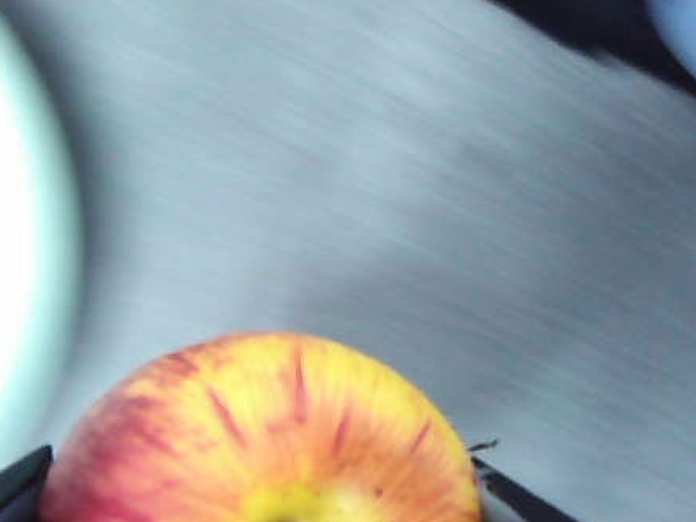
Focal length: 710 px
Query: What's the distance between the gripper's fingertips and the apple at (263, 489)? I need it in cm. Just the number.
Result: 3.8
